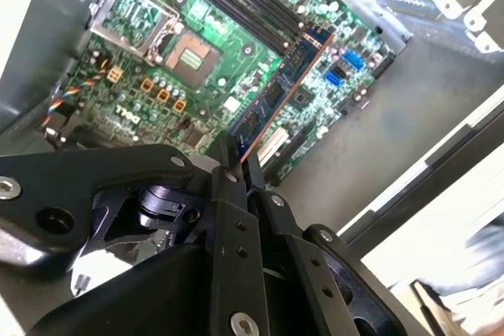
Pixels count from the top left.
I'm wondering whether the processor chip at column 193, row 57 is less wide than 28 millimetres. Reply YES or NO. NO
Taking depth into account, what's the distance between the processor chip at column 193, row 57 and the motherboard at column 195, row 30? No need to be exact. About 24 millimetres
